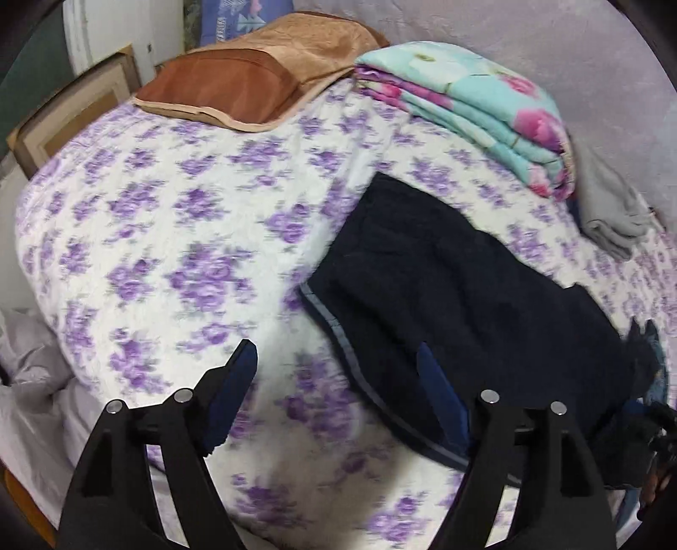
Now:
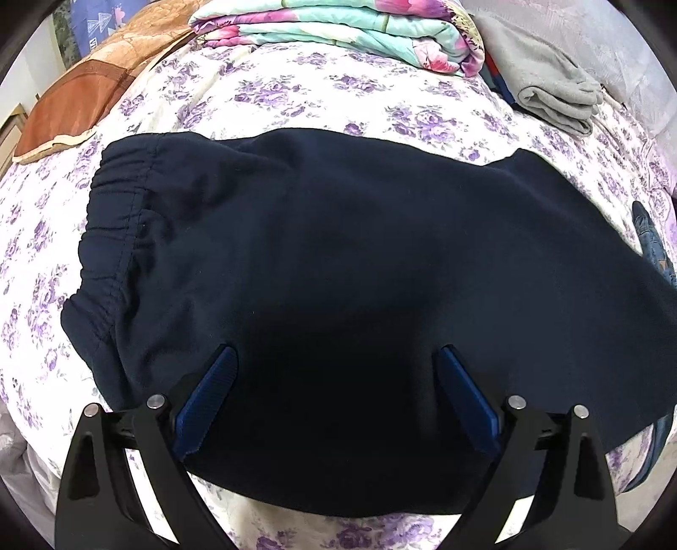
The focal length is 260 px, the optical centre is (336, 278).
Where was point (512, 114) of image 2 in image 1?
[578, 238]
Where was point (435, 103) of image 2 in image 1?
[535, 227]
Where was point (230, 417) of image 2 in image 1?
[427, 405]
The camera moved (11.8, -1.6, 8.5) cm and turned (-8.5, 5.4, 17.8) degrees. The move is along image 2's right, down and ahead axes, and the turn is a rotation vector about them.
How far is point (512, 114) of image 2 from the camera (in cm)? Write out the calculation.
Match in image 1: (578, 238)
Lens distortion: too large to triangulate
Depth ≈ 25.6 cm
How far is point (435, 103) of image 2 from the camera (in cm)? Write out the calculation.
Match in image 1: (535, 227)
Lens distortion: too large to triangulate
Depth ≈ 21.5 cm
